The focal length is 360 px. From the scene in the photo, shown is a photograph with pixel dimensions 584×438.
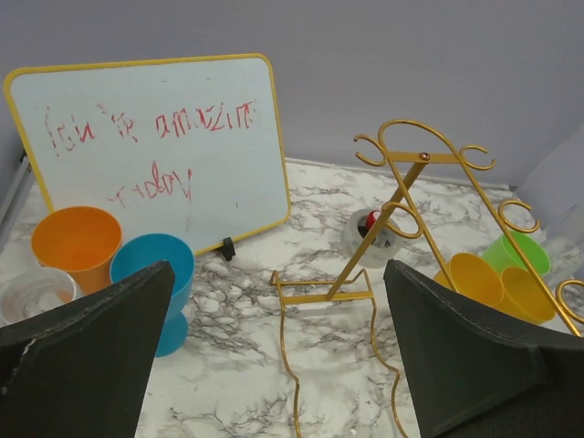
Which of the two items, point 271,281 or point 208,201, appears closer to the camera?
point 208,201

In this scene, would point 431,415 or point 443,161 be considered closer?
point 431,415

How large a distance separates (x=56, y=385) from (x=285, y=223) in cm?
60.0

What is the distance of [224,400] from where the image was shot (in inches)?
17.98

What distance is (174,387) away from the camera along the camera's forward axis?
1.477 feet

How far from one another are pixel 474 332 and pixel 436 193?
33.51 inches

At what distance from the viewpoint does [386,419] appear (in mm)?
496

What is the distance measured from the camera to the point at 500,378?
0.068 metres

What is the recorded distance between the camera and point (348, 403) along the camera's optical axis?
0.496 metres

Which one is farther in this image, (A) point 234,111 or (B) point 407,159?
(A) point 234,111

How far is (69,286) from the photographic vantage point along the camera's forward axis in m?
0.325

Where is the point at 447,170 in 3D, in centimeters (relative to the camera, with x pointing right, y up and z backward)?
(38.7, 13.5, -90.3)

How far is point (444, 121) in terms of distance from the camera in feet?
2.576

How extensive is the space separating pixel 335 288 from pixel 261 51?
0.414 metres

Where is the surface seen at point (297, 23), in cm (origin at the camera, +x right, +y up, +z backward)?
(0.3, 32.5, -57.6)

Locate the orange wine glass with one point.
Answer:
(78,242)

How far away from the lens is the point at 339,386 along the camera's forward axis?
20.00 inches

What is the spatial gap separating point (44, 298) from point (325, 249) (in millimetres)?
443
